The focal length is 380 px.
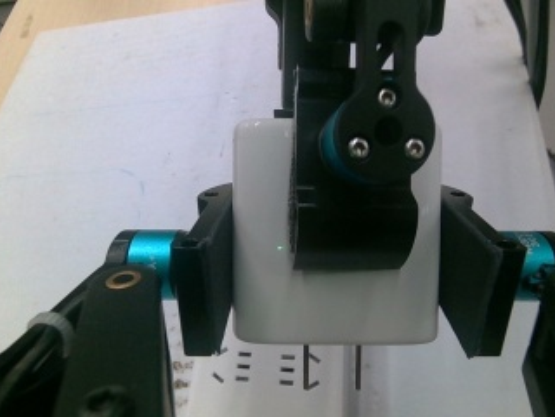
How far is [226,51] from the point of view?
358mm

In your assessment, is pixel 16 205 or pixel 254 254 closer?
pixel 254 254

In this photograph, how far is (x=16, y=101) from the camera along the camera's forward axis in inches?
15.93

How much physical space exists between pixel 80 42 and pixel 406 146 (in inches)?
18.10

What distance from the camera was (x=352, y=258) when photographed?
8.0cm

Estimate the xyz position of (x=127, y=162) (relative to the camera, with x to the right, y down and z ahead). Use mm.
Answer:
(-130, -40, 331)

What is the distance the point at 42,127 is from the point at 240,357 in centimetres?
31.3

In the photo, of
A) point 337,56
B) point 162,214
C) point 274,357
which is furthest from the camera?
point 162,214

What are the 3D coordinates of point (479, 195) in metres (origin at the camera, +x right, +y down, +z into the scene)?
(0.133, -0.009, 0.241)

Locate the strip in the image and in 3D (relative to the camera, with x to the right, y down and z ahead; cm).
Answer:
[293,369], at (0.9, 8.6, 20.0)

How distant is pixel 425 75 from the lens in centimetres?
28.9

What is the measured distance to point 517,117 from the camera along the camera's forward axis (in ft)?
0.84

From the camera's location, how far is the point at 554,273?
2.70 inches

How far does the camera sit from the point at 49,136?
37.0cm

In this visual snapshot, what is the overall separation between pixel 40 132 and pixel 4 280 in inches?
5.78

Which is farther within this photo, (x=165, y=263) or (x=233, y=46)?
(x=233, y=46)

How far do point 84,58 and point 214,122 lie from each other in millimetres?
194

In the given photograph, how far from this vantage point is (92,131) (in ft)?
1.17
